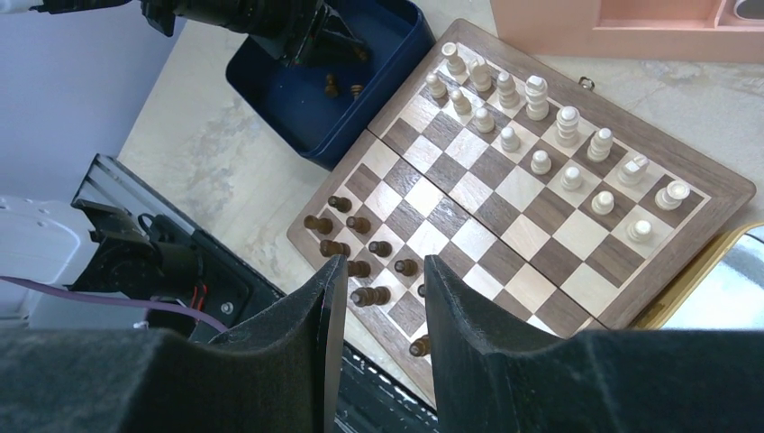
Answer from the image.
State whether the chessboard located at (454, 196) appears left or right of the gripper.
right

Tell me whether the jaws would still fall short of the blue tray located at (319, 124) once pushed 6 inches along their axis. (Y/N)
Y

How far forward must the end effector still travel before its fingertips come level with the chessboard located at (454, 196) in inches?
about 6.2 inches

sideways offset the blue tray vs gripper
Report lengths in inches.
left 3.1 inches

